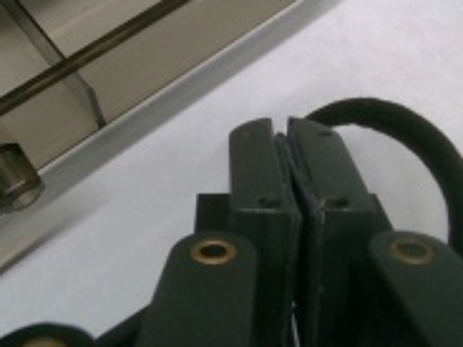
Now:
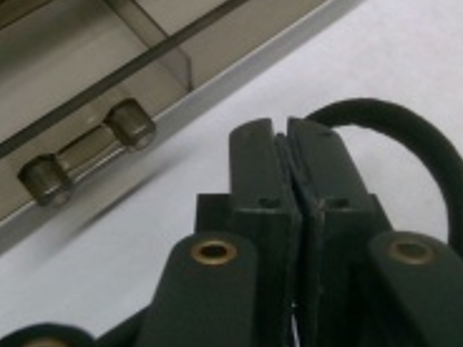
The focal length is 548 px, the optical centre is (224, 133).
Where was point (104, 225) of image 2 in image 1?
out of view
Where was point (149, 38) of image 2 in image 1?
[50, 61]
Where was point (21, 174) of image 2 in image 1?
out of view
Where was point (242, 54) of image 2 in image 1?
[172, 78]
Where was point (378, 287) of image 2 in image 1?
on the gripper
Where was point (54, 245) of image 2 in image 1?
out of view
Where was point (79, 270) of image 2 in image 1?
out of view
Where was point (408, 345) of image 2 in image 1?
on the gripper
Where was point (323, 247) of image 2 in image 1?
on the gripper
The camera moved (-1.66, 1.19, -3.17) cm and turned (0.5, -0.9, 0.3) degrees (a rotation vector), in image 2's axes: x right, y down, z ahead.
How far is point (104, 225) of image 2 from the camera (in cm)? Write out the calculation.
Same point in image 1: out of view, so can't triangulate
Estimated depth ≈ 14.8 cm
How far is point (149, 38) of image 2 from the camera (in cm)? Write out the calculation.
Same point in image 1: (50, 61)
Lens distortion: small
Corrected for the turn = (50, 61) rotated by (-0.5, 0.9, -0.3) degrees = (59, 67)
Shift in x = 59 - 149 = -90 px
Pixels from centre = 59 - 224 = -165 px
Depth = (focal length × move right - pixels from centre × move ahead) / shift = (548 × (-1.66) - (-165) × (-3.17)) / (-90) = (-909.68 - 523.05) / (-90) = -1432.73 / (-90) = 15.9 cm
